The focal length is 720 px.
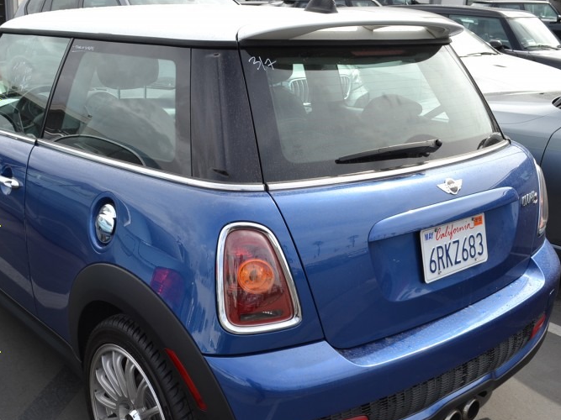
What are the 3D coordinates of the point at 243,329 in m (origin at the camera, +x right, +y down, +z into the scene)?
(-0.10, 0.33, 1.98)

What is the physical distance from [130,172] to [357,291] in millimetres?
849

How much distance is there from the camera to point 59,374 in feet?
11.1

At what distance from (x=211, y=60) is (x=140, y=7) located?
3.15 ft

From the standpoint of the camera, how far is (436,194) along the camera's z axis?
232 centimetres

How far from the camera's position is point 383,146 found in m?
2.39

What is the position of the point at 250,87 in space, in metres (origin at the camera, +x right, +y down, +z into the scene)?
(-0.09, -0.37, 2.20)

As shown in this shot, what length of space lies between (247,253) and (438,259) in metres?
0.67

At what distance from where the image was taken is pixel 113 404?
2.49 meters

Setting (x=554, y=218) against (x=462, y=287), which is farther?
(x=554, y=218)

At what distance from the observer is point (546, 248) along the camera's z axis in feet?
9.59

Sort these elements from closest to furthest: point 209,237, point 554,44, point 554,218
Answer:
point 209,237
point 554,218
point 554,44

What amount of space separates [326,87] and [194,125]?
460 mm

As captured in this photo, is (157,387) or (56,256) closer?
(157,387)

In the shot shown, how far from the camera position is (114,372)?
2.43 meters

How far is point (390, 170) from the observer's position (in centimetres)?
233

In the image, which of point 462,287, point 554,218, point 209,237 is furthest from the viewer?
point 554,218

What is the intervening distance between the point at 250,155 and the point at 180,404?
77cm

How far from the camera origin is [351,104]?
241 cm

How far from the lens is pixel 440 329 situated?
2312 millimetres

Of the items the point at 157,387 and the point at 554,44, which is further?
the point at 554,44

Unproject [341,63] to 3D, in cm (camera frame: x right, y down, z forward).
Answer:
(20, -49, 243)

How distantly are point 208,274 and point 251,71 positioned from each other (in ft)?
2.13
